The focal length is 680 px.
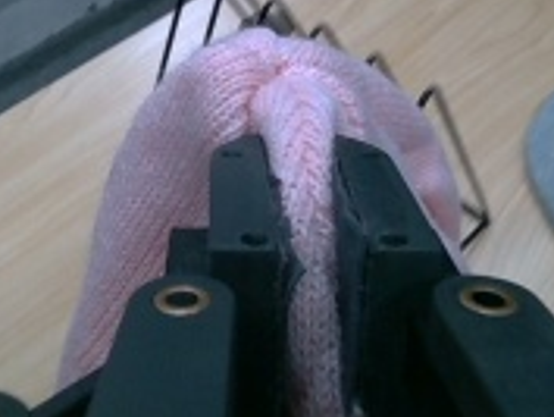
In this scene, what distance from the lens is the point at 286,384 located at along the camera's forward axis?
0.287ft

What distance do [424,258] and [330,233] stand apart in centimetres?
1.8

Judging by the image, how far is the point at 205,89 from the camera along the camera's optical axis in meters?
0.123

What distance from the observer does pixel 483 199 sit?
473mm

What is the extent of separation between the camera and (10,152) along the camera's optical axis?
1.686 ft

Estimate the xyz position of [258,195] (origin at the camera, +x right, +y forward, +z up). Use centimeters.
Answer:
(-0.3, 8.9, 0.2)

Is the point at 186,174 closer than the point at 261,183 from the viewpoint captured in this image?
No

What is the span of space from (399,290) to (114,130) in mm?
475

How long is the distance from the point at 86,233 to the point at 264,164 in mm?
388

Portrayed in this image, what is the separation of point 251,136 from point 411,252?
0.141ft

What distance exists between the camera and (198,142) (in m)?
0.122

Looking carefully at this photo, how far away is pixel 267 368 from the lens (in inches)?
3.18

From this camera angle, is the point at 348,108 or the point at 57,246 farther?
the point at 57,246

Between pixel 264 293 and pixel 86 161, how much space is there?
45.2 centimetres

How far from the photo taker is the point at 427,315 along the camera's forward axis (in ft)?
0.250

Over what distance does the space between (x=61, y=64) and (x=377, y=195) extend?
59.73 inches

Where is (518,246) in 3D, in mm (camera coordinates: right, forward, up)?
(153, 449, -23)

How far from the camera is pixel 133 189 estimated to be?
13.4 centimetres

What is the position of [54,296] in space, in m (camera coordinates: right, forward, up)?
(-0.143, 0.433, -0.056)

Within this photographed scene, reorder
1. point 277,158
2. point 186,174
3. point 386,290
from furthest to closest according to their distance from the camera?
point 186,174, point 277,158, point 386,290

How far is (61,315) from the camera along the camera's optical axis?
1.392ft

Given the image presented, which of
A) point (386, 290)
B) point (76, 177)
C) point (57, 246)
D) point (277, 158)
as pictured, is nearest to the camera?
point (386, 290)

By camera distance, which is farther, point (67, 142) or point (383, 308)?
point (67, 142)
